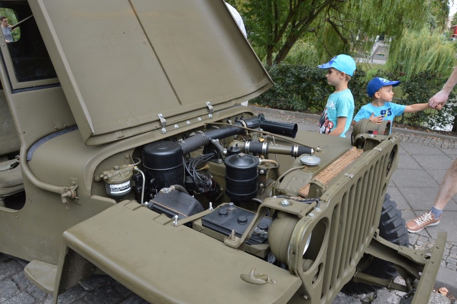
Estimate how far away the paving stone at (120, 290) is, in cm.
270.1
